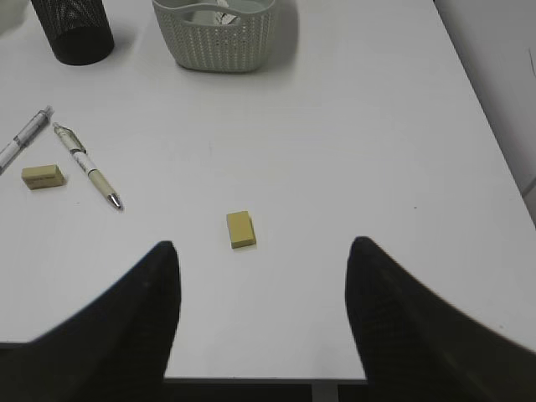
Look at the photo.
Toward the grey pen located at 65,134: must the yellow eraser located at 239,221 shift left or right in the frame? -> left
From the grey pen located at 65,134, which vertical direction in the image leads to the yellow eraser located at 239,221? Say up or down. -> down
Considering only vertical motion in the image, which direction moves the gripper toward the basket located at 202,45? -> up
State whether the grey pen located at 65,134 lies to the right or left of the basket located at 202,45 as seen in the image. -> left
